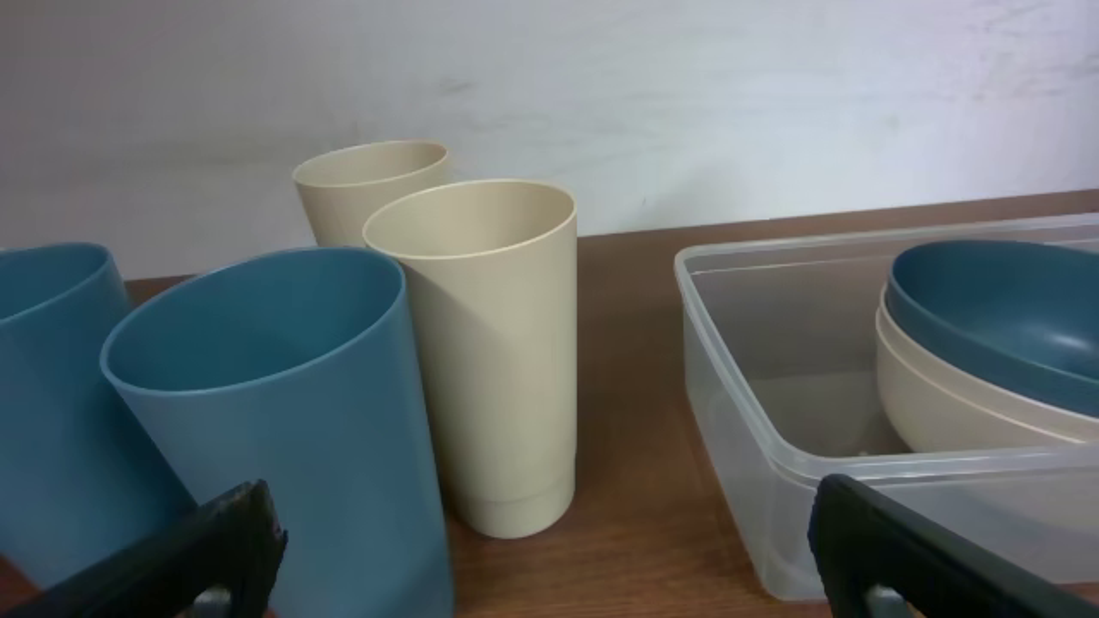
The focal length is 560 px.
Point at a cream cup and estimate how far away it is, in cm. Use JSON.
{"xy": [490, 344], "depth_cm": 22.8}
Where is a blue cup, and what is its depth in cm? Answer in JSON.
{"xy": [275, 428], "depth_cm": 16.4}
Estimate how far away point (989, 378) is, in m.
0.251
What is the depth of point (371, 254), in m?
0.214
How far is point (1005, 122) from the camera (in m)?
0.616
